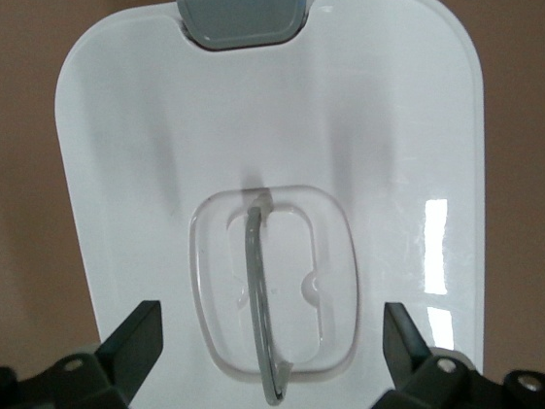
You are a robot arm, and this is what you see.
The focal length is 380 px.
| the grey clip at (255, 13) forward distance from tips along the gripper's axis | 3.0 centimeters |
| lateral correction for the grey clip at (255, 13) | left by 0.9 centimeters |
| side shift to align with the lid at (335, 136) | right by 3.1 centimeters |
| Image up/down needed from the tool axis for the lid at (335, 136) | up |
